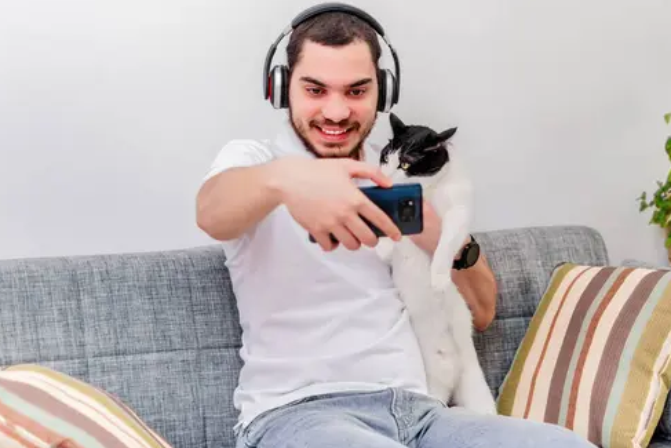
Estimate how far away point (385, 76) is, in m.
1.807
